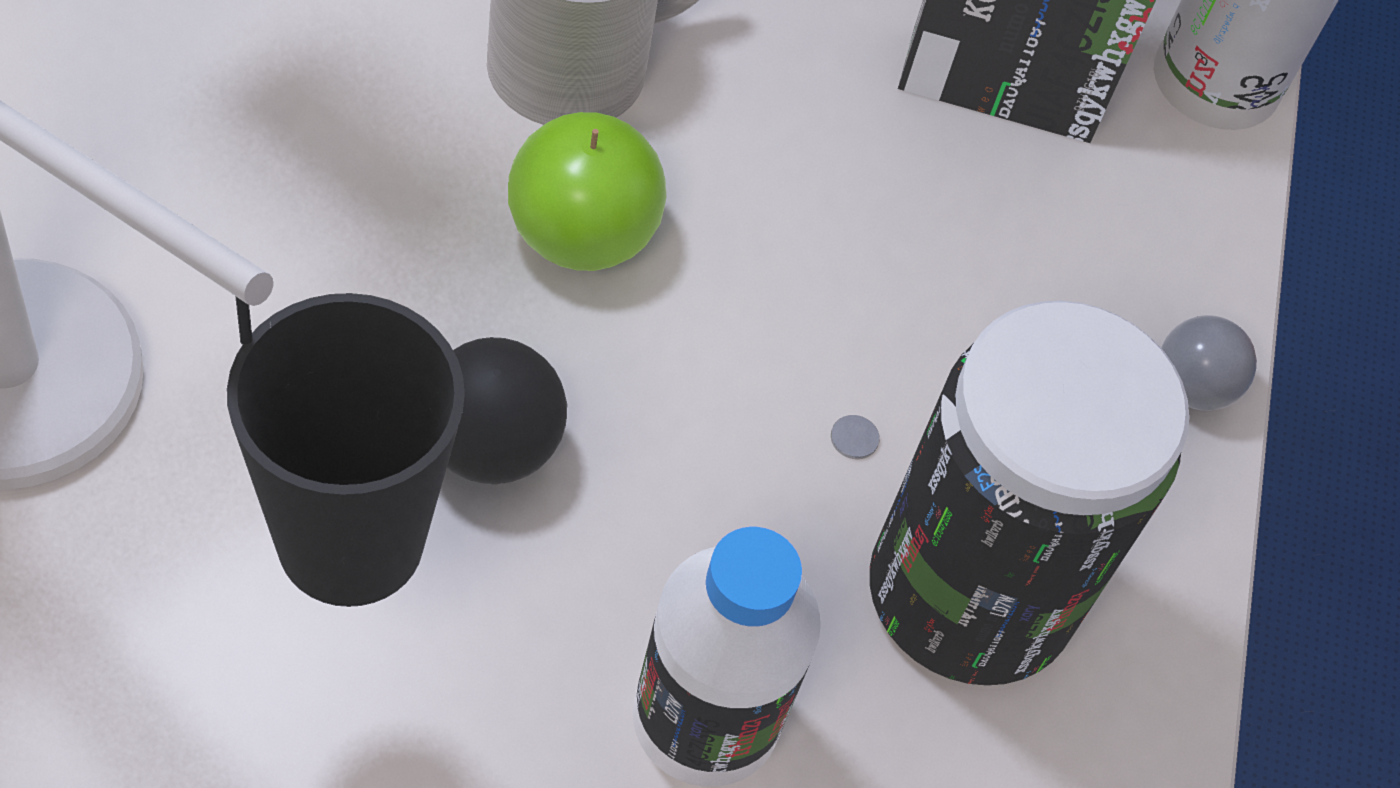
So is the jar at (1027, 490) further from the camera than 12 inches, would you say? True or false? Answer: true
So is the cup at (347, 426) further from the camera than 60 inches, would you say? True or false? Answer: false
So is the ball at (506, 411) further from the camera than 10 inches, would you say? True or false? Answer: true
